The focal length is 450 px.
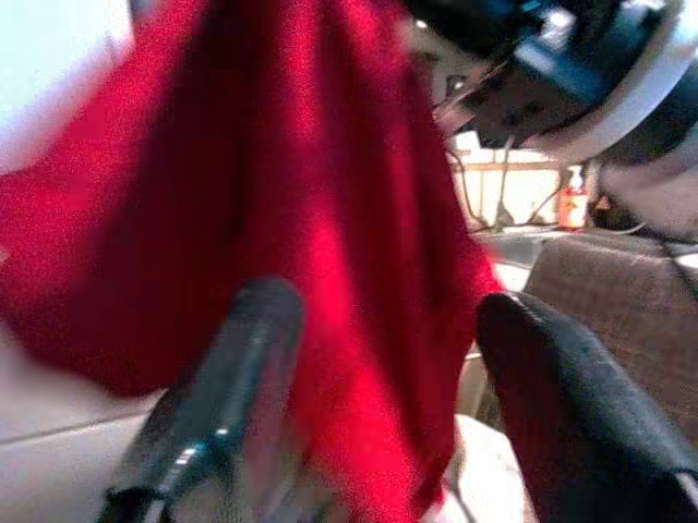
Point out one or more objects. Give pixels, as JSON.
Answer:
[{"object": "red cloth", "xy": [317, 219]}]

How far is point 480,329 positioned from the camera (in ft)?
0.337

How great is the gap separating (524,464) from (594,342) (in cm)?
2.4

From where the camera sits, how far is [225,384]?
0.062m

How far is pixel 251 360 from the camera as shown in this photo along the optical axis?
0.066m

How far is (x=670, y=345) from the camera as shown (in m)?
0.495

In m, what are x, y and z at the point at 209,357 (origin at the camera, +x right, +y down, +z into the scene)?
(-0.021, 0.014, 0.066)

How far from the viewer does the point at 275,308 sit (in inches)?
3.24

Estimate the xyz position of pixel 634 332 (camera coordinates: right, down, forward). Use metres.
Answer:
(0.337, 0.086, 0.528)

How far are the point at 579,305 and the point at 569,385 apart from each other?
0.596 meters

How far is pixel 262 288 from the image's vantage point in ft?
0.294

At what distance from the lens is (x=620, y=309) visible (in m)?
0.549

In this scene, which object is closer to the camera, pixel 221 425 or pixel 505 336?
pixel 221 425

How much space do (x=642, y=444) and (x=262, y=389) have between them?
5.1cm

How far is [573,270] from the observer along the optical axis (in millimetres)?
619

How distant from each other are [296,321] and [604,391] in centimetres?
5.3
